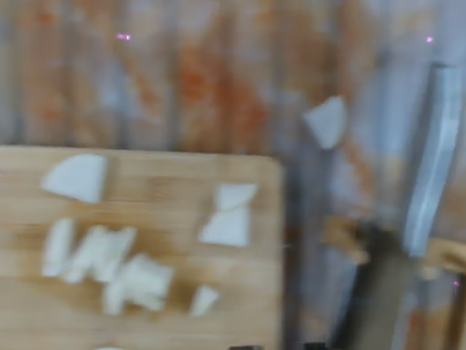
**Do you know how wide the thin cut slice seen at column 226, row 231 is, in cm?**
Approx. 3.4 cm.

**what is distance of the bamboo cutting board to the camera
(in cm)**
Approx. 40.4 cm.

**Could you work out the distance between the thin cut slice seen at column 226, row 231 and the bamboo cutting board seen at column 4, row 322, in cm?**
Approx. 18.7 cm.

